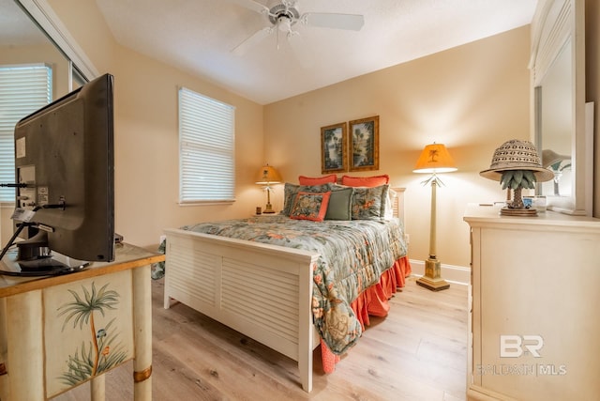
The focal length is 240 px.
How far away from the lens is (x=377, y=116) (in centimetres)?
322

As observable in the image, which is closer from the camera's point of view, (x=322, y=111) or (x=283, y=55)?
(x=283, y=55)

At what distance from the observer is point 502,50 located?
8.04 feet

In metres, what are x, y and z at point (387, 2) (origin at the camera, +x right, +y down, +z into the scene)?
(0.75, -1.69, 2.06)

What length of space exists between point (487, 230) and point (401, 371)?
958 mm

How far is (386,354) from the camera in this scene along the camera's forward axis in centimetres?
155

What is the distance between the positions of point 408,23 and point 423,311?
2664mm

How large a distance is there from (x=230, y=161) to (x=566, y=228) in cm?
379

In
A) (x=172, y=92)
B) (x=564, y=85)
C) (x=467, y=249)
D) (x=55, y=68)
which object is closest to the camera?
(x=564, y=85)

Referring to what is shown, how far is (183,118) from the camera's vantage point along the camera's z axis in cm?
329

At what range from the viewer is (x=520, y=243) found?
988mm

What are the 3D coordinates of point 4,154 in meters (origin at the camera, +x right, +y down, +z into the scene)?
(-1.46, -0.23, 1.19)

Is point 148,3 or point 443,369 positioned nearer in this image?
point 443,369

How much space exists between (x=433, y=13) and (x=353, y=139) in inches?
61.3

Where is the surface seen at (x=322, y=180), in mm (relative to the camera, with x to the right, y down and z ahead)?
(305, -273, 3340)

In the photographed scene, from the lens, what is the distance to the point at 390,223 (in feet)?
8.44

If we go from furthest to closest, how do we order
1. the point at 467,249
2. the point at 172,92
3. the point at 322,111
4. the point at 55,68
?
1. the point at 322,111
2. the point at 172,92
3. the point at 467,249
4. the point at 55,68

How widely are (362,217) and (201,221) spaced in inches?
92.1

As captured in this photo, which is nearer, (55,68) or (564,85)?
(564,85)

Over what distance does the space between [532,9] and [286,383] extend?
3.54 meters

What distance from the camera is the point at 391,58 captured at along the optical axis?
2.93 metres

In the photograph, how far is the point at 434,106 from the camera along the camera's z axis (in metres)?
2.83

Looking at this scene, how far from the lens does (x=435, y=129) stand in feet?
9.27
